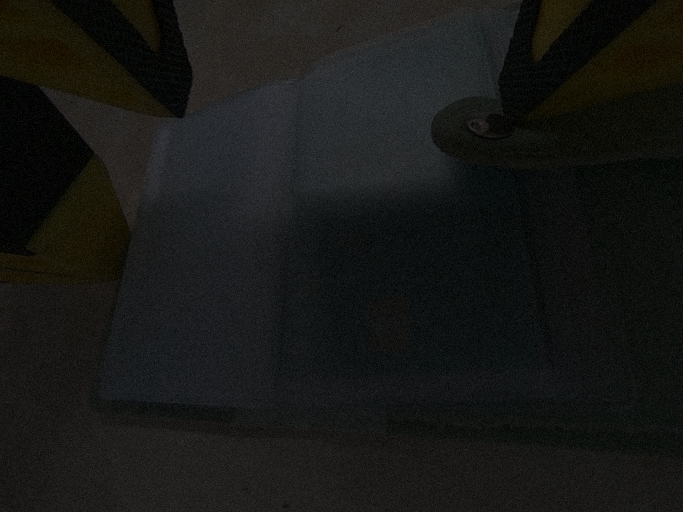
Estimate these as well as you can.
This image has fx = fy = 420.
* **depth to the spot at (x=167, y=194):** 14 centimeters.
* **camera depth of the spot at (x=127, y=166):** 18 centimeters.
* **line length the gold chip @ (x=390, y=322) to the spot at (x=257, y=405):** 4 centimeters.
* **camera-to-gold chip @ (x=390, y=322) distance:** 9 centimeters.
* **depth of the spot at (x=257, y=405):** 10 centimeters.
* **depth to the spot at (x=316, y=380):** 9 centimeters.
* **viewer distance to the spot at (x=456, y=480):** 8 centimeters.
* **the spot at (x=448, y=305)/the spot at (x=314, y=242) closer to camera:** The spot at (x=448, y=305).
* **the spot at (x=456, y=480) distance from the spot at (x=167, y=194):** 12 centimeters.
